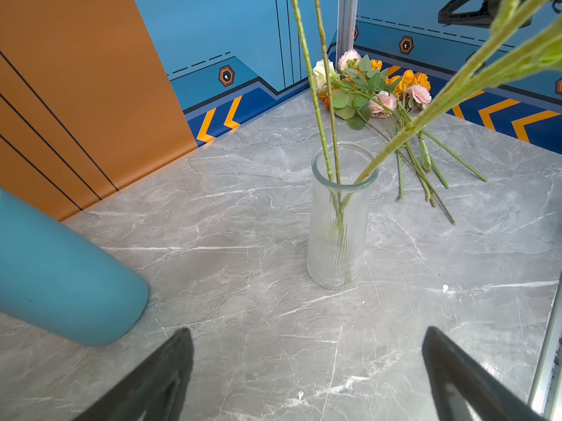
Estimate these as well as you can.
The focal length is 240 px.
In gripper-forward terms, how far away is the tall blue vase from the tips? (Unit: meters) Roughly is fine.
0.12 m in the pointing direction.

Would you say the tall blue vase is left or right of the gripper?
Easy: left.

